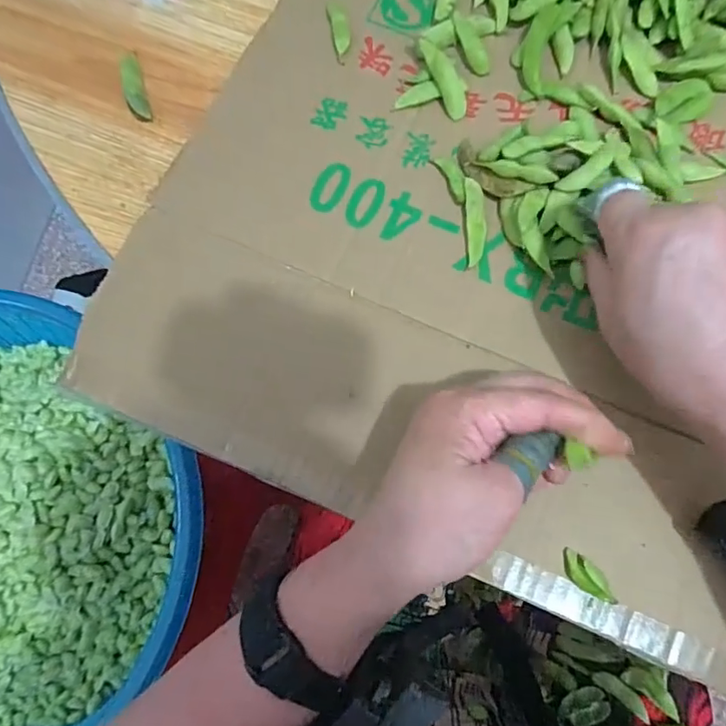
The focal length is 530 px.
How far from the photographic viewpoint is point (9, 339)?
534mm

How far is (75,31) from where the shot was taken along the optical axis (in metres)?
0.371

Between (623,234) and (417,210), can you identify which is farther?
(417,210)

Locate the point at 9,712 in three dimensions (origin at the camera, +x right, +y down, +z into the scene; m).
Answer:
(-0.304, 0.305, 0.462)

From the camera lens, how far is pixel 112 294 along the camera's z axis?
309 millimetres

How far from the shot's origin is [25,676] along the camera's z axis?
0.456 metres

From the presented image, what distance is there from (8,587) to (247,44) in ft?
1.437

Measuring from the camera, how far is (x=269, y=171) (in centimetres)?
32.9

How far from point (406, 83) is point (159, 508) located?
377 millimetres

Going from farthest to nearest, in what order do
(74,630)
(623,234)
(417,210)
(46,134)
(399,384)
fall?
(74,630), (46,134), (417,210), (399,384), (623,234)

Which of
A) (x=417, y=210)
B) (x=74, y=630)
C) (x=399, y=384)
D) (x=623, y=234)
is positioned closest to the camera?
(x=623, y=234)

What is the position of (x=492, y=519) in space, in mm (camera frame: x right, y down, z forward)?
(53, 63, 205)

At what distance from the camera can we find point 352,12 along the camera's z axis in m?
0.359

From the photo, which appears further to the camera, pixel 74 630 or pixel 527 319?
pixel 74 630

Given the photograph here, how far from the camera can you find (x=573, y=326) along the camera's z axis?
0.971ft

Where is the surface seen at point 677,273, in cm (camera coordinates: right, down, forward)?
(12.9, -3.6, 20.7)

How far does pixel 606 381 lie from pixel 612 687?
0.954 feet

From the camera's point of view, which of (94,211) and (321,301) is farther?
(94,211)

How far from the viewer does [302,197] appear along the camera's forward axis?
1.068 feet

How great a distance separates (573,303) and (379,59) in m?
0.203

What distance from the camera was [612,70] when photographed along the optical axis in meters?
0.334

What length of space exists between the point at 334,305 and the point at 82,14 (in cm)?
26.7

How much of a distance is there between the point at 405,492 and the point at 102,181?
27.6 centimetres
